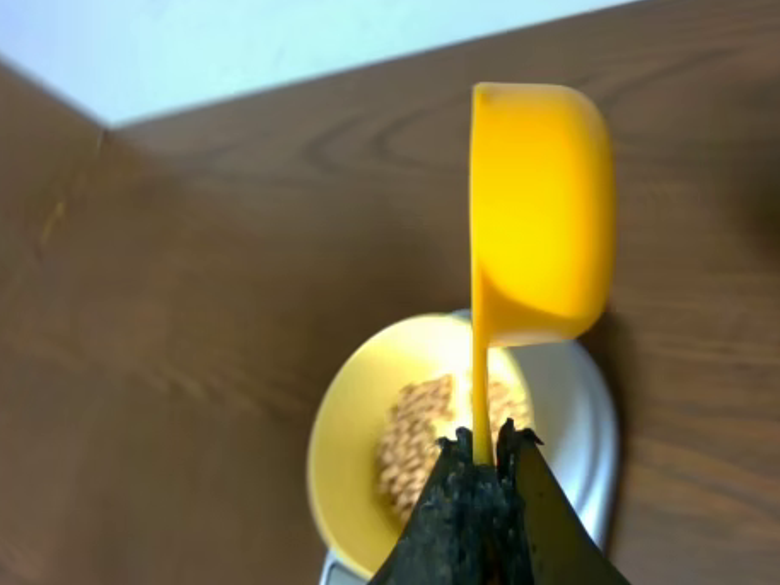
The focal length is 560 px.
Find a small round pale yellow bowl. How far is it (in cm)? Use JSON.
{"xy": [420, 350], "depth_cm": 28.7}
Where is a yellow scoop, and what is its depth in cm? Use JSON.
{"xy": [541, 154], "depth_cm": 10.2}
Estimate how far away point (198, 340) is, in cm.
50.7
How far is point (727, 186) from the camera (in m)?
0.316
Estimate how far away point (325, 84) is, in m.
0.583
